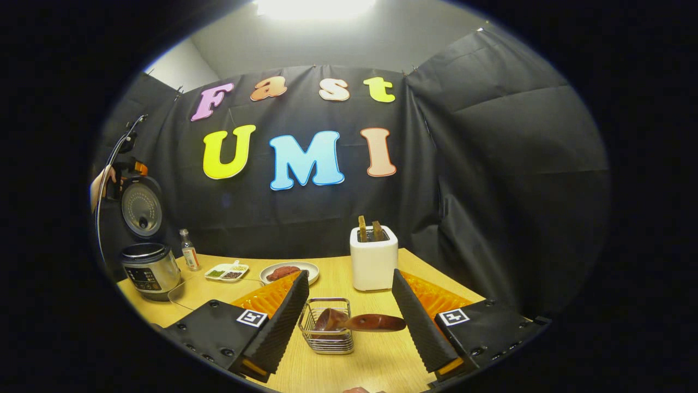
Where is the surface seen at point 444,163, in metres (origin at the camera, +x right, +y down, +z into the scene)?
(0.482, -0.219, 0.795)

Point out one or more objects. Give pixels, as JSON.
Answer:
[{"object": "smooth brown wooden spoon", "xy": [360, 322]}, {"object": "pale wooden table", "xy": [381, 365]}]

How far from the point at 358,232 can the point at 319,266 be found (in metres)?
0.267

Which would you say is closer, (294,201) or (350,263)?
(350,263)

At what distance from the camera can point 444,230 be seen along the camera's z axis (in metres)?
0.756

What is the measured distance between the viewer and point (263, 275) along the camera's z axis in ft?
1.603

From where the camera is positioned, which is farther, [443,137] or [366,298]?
[443,137]

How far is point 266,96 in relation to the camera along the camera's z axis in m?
0.749

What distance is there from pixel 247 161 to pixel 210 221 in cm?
40.3

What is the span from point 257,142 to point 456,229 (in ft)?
3.530

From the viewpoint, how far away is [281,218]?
756mm

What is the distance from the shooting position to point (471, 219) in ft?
2.147

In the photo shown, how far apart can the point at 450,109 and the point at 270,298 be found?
1.008m

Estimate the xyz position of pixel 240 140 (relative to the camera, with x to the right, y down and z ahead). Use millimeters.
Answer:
(-565, -351, 708)

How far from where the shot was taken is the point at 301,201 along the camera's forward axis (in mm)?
781

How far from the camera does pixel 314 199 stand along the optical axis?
0.794m

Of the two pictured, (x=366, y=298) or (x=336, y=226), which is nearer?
(x=366, y=298)

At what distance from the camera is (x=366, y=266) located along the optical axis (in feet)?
1.274
